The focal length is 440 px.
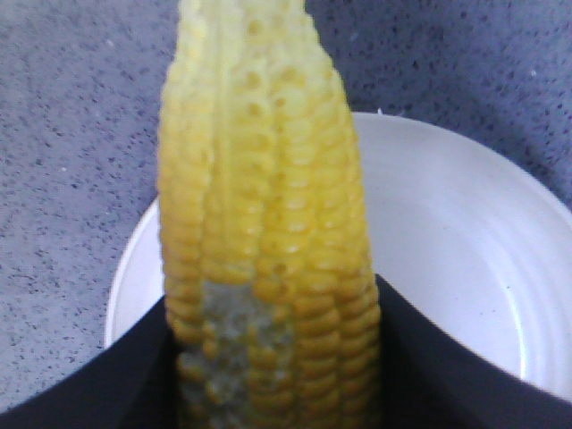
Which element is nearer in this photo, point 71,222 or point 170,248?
point 170,248

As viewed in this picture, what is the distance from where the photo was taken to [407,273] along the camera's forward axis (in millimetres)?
179

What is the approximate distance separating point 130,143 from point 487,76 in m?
0.162

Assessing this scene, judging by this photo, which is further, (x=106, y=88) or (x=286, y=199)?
(x=106, y=88)

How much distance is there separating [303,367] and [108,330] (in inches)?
5.65

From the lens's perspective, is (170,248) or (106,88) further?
(106,88)

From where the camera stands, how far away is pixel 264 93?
0.251ft

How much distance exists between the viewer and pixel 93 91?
0.729 ft

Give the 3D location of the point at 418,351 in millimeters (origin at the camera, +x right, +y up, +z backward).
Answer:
(25, -27, -77)

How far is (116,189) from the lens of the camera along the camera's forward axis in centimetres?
22.0

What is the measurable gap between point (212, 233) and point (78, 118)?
17.7cm

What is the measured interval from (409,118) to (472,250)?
0.189ft

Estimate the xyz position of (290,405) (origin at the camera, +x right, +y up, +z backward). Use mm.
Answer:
(3, -38, -80)

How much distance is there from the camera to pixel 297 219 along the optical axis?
7.8cm

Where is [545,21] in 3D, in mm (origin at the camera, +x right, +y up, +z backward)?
(104, 66, -171)

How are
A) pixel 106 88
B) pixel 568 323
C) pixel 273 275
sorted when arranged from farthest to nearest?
1. pixel 106 88
2. pixel 568 323
3. pixel 273 275

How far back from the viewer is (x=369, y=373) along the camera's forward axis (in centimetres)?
8.9

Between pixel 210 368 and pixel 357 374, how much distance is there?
0.094 ft

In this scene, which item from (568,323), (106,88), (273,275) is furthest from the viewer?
(106,88)

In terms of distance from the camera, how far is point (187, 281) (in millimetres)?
82

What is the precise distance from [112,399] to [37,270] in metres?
0.197

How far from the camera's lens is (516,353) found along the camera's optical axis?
0.168m

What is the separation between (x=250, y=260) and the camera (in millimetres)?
77
